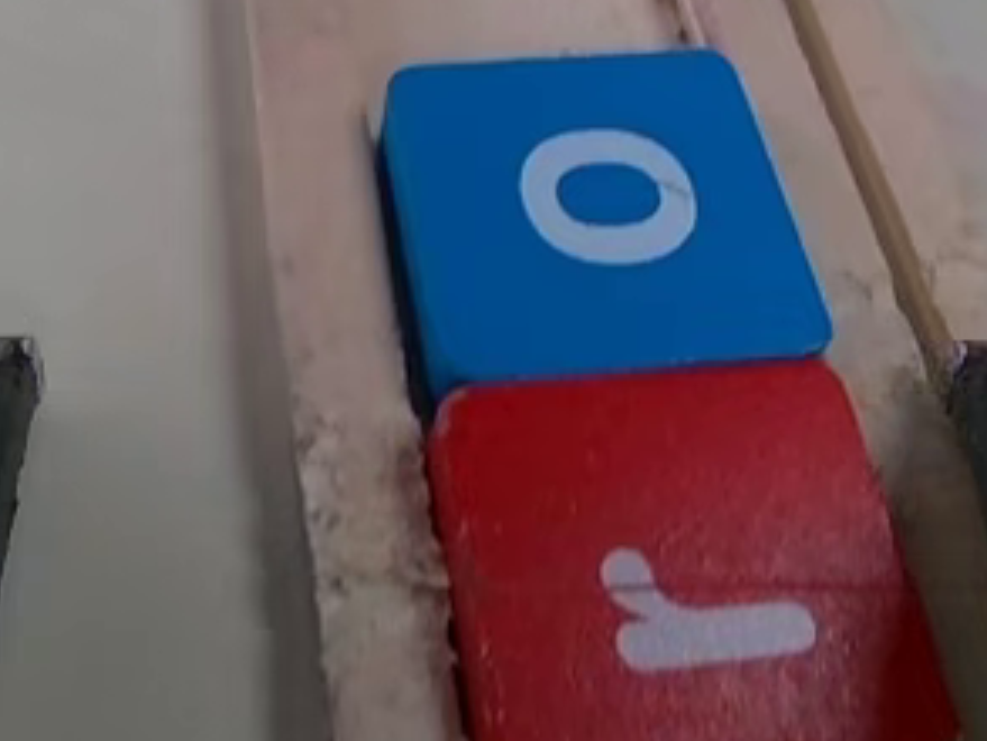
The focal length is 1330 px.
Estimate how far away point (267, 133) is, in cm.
11.2
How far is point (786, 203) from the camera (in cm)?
10.6
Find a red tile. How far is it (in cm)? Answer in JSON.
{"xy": [692, 631], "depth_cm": 8.7}
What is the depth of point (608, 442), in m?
0.09
